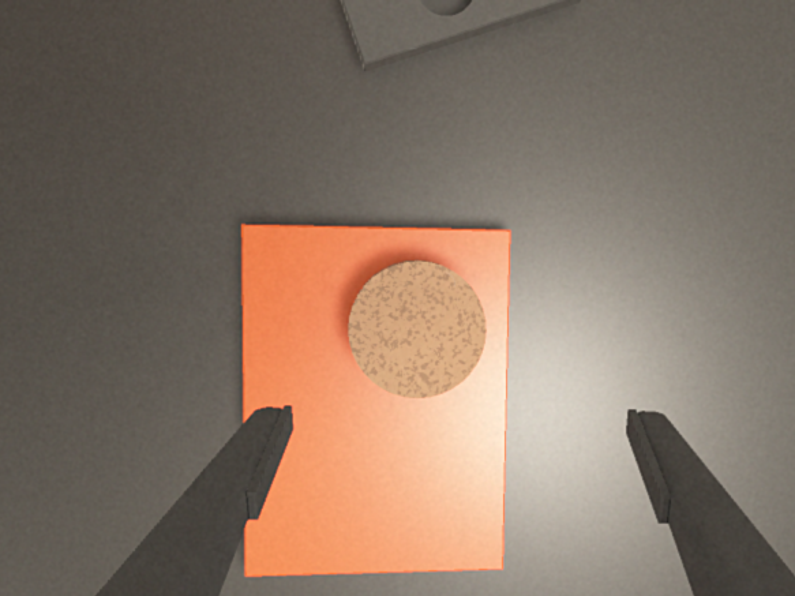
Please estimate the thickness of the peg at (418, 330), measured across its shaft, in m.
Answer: 0.040
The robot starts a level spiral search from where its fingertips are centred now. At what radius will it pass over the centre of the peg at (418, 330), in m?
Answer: 0.003
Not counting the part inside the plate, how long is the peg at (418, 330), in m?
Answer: 0.013
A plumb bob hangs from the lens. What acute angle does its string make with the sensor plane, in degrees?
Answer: 86
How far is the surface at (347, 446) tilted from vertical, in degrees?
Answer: 90
